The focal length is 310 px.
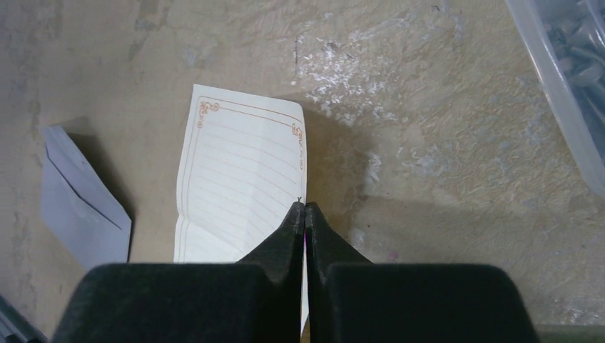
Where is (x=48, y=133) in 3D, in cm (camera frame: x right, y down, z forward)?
(-33.1, -5.4, 38.9)

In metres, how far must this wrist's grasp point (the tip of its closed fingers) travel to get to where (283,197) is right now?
0.040

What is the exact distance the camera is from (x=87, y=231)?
13.67 inches

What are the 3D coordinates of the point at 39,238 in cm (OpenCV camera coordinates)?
(-38.1, 8.9, 43.4)

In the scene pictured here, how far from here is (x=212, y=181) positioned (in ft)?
0.724

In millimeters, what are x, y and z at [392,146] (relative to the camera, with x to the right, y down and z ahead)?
(42, -14, 155)

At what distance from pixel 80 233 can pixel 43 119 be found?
16.6 centimetres

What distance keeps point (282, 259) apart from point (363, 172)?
0.289ft

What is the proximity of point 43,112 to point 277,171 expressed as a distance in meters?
0.397

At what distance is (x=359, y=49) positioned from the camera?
16.0 centimetres

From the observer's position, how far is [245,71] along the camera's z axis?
0.203 metres

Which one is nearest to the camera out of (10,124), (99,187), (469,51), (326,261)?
(326,261)

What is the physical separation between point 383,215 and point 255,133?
94 millimetres

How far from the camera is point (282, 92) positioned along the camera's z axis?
0.188 metres

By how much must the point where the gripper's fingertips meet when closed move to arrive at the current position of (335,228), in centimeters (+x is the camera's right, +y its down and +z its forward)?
(1.7, 0.3, 2.6)

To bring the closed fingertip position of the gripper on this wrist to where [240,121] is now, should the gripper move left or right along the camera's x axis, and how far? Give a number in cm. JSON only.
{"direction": "left", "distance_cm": 4.2}

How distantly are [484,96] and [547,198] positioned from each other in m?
0.048

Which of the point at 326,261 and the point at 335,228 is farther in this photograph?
the point at 335,228

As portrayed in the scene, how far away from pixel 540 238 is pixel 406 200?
55 millimetres

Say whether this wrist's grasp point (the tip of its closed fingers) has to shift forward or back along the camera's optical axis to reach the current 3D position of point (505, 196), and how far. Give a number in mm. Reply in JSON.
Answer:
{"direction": "back", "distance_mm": 19}

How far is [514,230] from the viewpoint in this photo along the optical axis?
0.129 metres

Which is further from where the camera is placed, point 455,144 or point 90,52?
point 90,52

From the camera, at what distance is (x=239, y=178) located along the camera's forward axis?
0.675ft

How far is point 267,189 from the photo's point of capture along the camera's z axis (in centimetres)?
19.1

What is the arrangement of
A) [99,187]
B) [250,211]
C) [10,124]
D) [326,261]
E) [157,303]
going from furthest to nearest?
[10,124]
[99,187]
[250,211]
[326,261]
[157,303]

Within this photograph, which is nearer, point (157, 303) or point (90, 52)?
point (157, 303)

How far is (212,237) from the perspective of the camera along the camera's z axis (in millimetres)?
225
